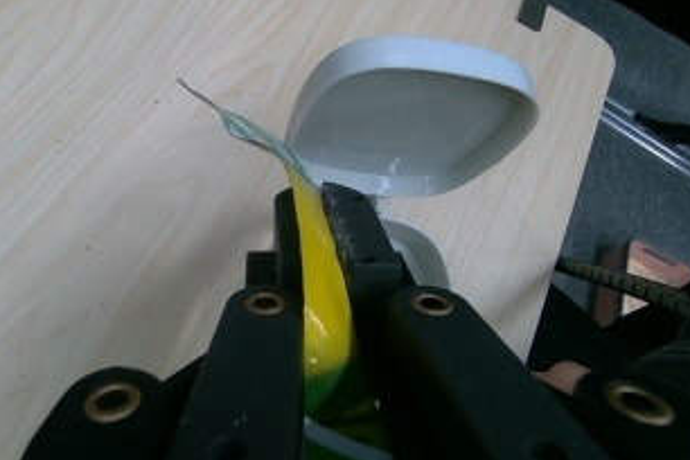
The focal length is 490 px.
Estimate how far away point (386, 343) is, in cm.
7.3
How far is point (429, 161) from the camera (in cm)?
18.7
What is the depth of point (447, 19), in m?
0.390
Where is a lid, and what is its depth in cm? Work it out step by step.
Pixel: (416, 109)
Edges: (292, 116), (535, 116)
Size in pixels = 535 − 292 = 243 px
True size ≈ 7.5 cm
Depth = focal length × true size ÷ size in pixels = 490 × 7.5 ÷ 243 = 15.1 cm
